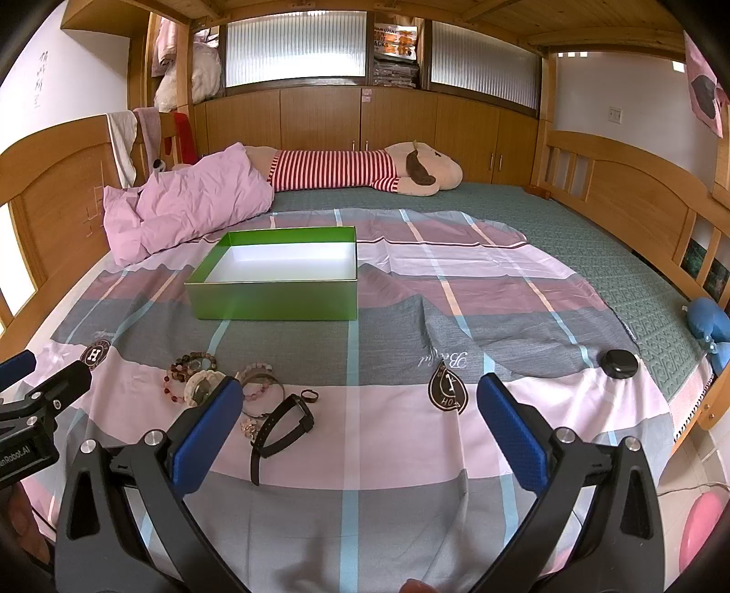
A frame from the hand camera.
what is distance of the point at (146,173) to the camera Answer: 0.738 m.
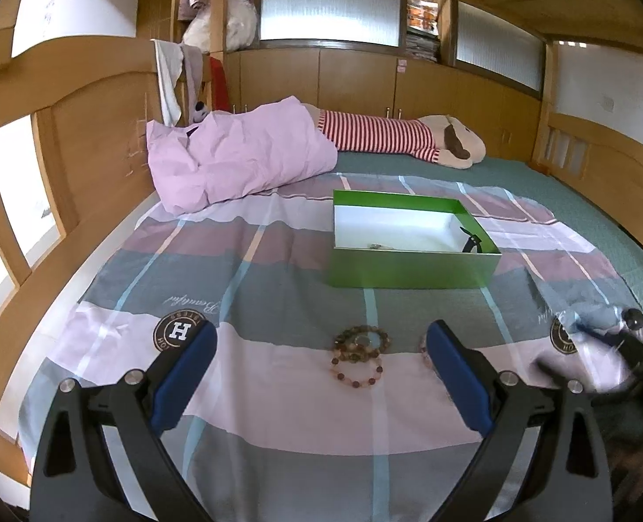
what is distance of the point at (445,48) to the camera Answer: 1.036 m.
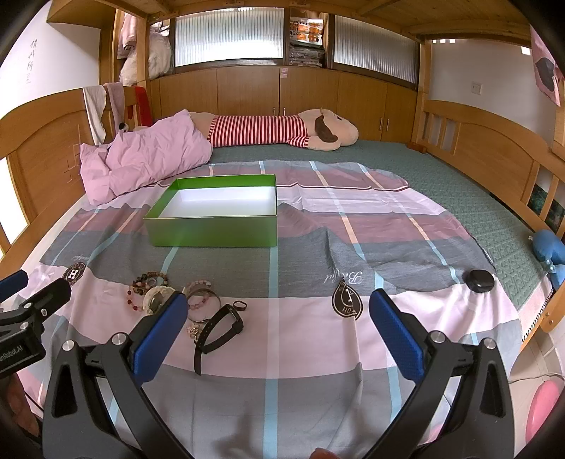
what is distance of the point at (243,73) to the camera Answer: 1.047 m.
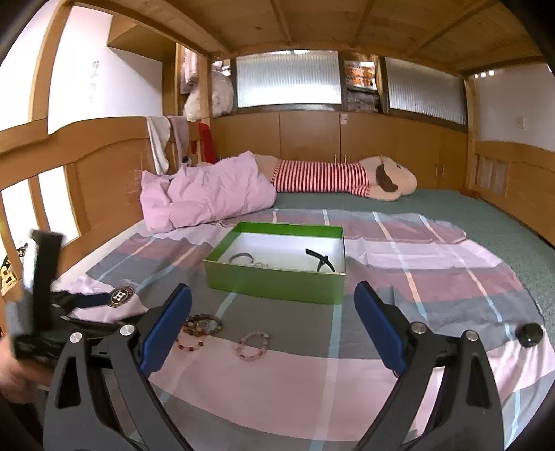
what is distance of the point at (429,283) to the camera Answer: 0.376 m.
